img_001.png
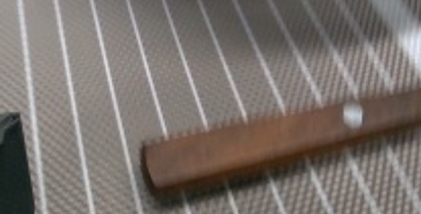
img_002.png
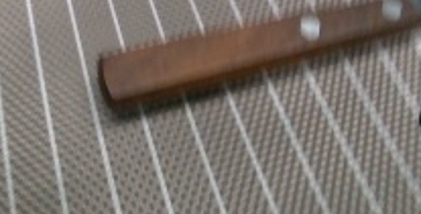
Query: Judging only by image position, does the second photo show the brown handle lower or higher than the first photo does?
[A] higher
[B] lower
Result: A
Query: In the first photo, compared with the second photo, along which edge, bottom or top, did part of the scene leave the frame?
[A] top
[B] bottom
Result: B
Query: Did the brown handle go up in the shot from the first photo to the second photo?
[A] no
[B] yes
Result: B
